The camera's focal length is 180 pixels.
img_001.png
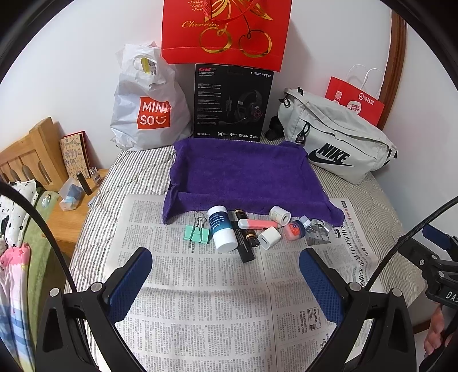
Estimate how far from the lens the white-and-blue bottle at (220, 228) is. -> 27.9 cm
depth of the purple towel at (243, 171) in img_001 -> 42.4 cm
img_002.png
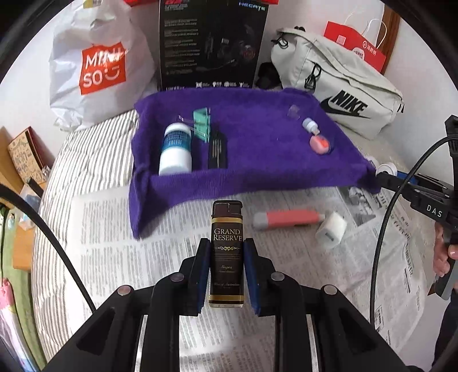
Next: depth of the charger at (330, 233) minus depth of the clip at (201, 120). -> -5.4 cm
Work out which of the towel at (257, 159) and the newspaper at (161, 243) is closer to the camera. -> the newspaper
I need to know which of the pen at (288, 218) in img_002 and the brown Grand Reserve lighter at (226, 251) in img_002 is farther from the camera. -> the pen
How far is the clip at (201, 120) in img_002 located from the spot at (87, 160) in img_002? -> 19.6 cm
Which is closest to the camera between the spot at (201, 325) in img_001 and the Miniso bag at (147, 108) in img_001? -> the spot at (201, 325) in img_001
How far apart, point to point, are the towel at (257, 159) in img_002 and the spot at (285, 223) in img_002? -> 9.7 cm
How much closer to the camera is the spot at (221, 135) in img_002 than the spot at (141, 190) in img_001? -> 13.0 cm
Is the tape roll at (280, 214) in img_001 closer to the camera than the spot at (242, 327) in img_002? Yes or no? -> no
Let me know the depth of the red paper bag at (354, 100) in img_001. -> 40.4 cm
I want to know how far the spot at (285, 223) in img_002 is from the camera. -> 17.7 cm
